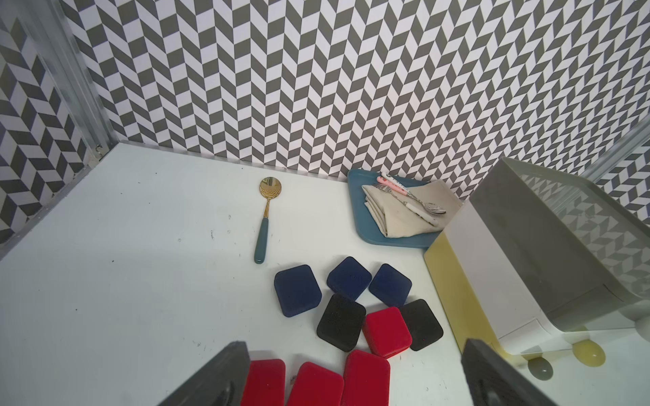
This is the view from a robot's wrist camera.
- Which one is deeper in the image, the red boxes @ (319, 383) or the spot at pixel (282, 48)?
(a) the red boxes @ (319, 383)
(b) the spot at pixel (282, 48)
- b
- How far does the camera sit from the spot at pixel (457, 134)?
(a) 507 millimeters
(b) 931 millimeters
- a
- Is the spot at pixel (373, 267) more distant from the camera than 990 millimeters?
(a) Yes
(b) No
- b
